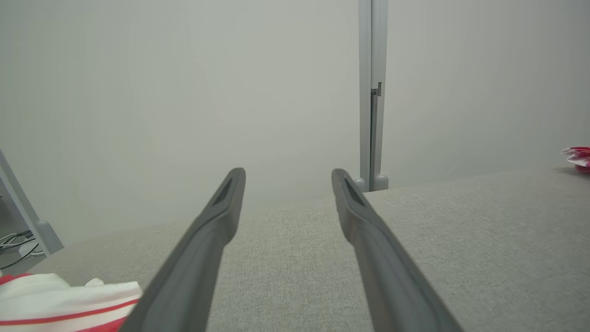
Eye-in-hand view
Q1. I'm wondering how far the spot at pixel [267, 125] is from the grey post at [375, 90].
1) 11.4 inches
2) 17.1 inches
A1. 1)

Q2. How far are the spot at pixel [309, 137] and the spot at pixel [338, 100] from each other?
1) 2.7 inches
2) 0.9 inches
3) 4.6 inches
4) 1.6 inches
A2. 3)

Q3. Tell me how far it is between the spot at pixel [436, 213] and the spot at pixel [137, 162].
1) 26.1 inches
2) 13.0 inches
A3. 1)

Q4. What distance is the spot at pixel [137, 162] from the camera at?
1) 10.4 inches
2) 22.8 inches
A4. 2)

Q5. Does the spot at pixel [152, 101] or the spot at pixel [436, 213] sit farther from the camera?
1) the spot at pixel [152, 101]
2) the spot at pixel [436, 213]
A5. 1)

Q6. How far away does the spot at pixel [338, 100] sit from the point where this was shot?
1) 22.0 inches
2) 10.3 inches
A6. 1)

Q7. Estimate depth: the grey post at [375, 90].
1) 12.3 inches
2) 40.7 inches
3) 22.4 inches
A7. 3)

